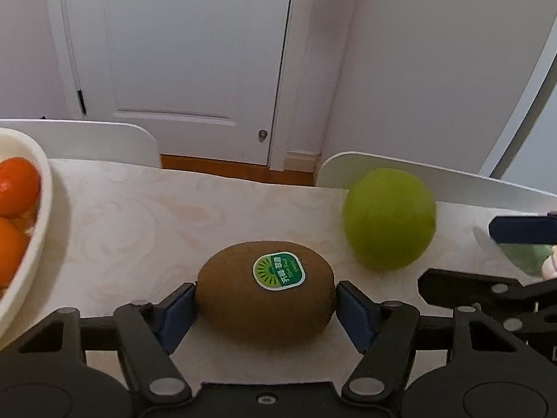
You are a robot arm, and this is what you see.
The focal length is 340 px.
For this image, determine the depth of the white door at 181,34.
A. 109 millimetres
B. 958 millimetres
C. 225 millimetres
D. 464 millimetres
B
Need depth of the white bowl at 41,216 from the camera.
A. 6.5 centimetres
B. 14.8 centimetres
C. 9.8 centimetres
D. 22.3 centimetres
B
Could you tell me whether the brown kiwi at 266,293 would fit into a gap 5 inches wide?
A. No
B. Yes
B
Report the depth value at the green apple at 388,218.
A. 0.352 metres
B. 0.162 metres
B
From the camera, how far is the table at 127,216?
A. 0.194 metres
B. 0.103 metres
A
